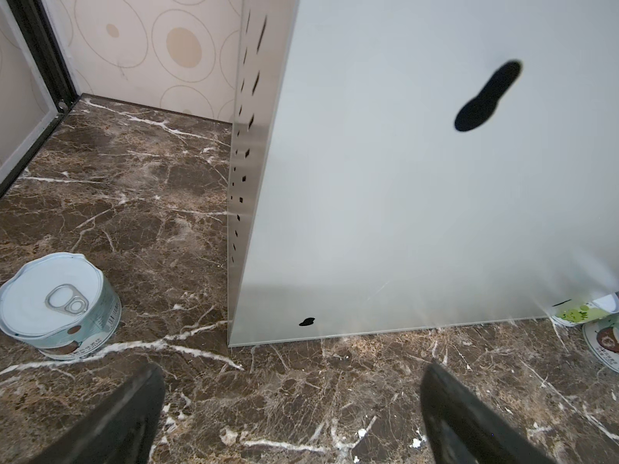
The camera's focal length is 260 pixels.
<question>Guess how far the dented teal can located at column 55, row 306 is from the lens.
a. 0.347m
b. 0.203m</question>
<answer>b.</answer>
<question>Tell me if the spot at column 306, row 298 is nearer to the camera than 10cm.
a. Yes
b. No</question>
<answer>b.</answer>
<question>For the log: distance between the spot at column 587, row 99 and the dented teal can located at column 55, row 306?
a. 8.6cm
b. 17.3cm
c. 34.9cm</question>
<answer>c.</answer>
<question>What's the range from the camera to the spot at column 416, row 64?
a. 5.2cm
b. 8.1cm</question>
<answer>b.</answer>
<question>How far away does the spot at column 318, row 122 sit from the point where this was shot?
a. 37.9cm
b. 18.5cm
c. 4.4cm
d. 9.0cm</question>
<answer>d.</answer>
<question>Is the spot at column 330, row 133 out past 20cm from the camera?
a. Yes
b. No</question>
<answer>b.</answer>
